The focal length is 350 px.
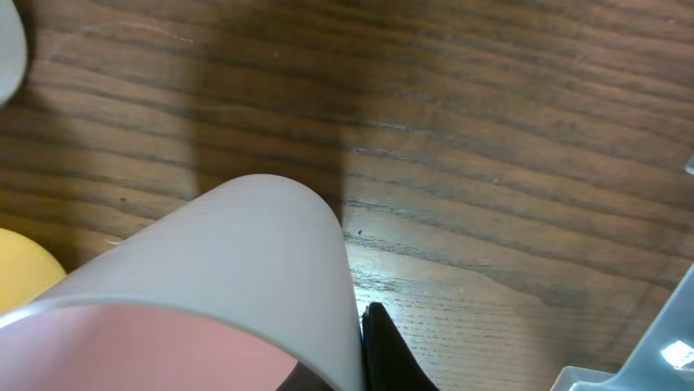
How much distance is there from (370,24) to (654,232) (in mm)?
145

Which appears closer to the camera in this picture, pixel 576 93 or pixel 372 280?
pixel 576 93

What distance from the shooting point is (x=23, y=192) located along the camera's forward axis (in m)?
0.135

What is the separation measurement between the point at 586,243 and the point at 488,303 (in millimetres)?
48

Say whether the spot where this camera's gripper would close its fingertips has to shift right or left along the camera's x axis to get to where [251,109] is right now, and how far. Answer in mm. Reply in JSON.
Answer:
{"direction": "left", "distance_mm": 34}

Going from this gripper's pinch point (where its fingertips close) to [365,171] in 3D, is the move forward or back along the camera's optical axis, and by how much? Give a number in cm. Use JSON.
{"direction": "forward", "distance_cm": 4.0}

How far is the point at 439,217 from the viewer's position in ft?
0.467

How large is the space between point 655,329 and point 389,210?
5.62 inches

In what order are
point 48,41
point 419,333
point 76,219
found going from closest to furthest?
point 48,41
point 76,219
point 419,333

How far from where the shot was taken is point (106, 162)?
0.131m

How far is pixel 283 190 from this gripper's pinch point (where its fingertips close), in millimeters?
49

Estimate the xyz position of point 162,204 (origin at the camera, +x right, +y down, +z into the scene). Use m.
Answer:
(-0.074, 0.003, 0.138)

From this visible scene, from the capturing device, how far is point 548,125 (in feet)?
0.425

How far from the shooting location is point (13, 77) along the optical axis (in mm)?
114

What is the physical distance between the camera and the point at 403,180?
5.38 inches

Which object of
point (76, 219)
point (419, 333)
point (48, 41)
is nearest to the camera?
point (48, 41)

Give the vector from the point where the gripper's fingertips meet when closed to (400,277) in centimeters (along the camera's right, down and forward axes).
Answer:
(2.3, 0.1, 5.7)

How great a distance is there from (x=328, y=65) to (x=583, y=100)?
0.093 m

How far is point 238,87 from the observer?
0.123 metres

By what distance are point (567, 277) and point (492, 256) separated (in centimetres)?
3.7

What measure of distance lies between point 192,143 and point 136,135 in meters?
0.020

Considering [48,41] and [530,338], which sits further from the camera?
[530,338]

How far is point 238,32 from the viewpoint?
11.6cm

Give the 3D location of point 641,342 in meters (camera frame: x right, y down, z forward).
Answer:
(0.140, 0.070, 0.168)

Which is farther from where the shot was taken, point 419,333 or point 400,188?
point 419,333

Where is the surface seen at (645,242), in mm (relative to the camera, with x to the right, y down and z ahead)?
(126, 20, 148)

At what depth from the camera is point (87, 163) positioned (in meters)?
0.131
